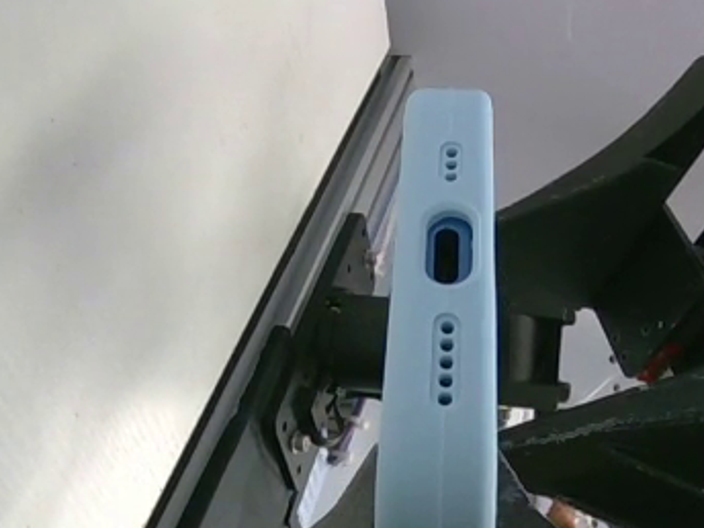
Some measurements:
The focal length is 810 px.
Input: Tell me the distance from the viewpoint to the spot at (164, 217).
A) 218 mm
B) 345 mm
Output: B
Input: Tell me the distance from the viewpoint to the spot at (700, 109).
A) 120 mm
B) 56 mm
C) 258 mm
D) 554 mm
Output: C
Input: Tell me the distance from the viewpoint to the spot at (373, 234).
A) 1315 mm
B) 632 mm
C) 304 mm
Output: B
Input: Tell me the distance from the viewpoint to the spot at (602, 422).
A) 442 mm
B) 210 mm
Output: B
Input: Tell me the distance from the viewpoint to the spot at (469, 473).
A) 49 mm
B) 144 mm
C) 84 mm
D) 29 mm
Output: C
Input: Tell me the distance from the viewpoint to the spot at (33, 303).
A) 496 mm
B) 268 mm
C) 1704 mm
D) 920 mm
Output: B
